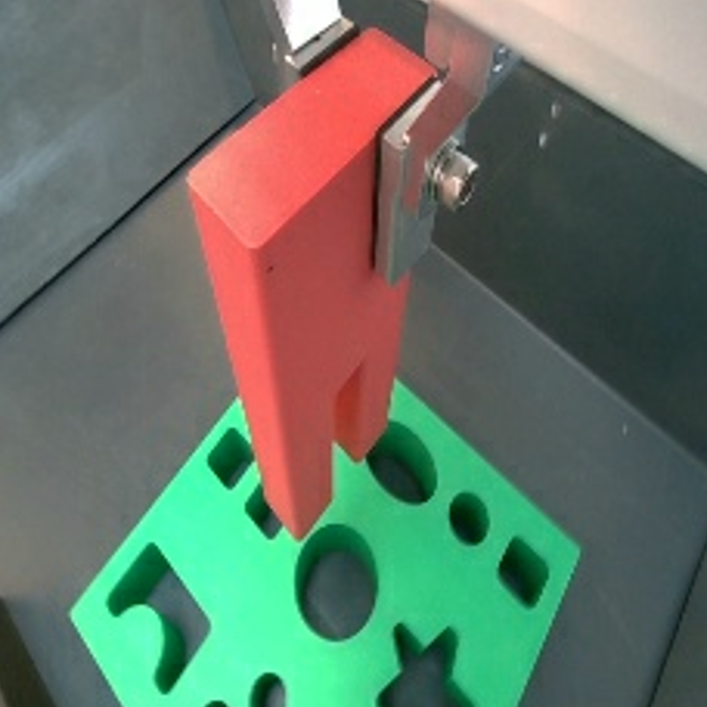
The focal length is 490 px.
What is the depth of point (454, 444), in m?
0.337
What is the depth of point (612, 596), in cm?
33.8
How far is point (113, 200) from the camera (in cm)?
49.4
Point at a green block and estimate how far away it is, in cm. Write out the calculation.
Position in the image: (475, 565)
Edges: (122, 548), (575, 548)
Size in pixels = 575 - 122 = 453 px
True size ~ 29.1 cm
Depth = focal length * true size / size in pixels = 490 * 29.1 / 453 = 31.5 cm
